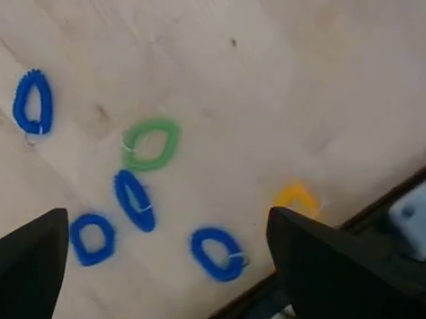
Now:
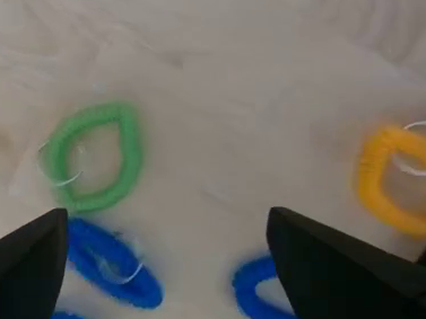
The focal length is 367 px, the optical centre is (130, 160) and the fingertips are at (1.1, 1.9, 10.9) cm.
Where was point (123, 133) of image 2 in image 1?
[169, 138]
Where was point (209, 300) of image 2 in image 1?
[176, 240]
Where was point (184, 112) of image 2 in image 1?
[202, 139]
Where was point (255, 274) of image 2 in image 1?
[206, 234]
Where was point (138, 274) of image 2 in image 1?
[147, 210]
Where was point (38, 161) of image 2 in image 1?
[122, 135]
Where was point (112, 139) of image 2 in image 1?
[162, 139]
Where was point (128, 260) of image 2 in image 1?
[145, 202]
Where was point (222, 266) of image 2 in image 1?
[189, 224]
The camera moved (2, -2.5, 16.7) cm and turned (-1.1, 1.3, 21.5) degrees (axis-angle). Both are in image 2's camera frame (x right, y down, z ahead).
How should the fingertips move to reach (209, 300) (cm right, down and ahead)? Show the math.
Match in image 1: (176, 240)
Lens distortion: small
Without the rotation = (176, 240) rotated by (1.1, -1.3, -21.5) degrees = (192, 212)
Shift in y = 212 - 300 = -88 px
Pixels from centre = 212 - 160 = 52 px
Depth = (focal length * move down - pixels from centre * move ahead) / shift = (367 * (-2.5) - 52 * 16.7) / (-88) = (-917.5 - 868.4) / (-88) = -1785.9 / (-88) = 20.3 cm
Right of the camera = (x - centre x) * depth / focal length = (209 - 130) * 20.3 / 367 = 4.4 cm
Down from the camera = (y - centre y) * depth / focal length = (300 - 160) * 20.3 / 367 = 7.7 cm
From the fingertips = (right, down, depth) - fingertips = (4.4, 7.7, 20.3) - (1.1, 1.9, 10.9) = (3.3, 5.8, 9.4) cm
Would closing now pinch that exact spot? no
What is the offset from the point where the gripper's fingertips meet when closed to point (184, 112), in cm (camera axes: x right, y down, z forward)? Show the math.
Match in image 1: (202, 139)
Lens distortion: small
Without the rotation = (202, 139) rotated by (1.1, -1.3, -21.5) degrees = (180, 109)
Shift in x = 180 - 184 = -4 px, too small to triangulate
Estimated depth ~ 17.5 cm
Right of the camera = (x - centre x) * depth / focal length = (184 - 130) * 17.5 / 367 = 2.6 cm
Down from the camera = (y - centre y) * depth / focal length = (112 - 160) * 17.5 / 367 = -2.3 cm
From the fingertips = (right, down, depth) - fingertips = (2.6, -2.3, 17.5) - (1.1, 1.9, 10.9) = (1.5, -4.2, 6.6) cm
Would closing now pinch that exact spot? no
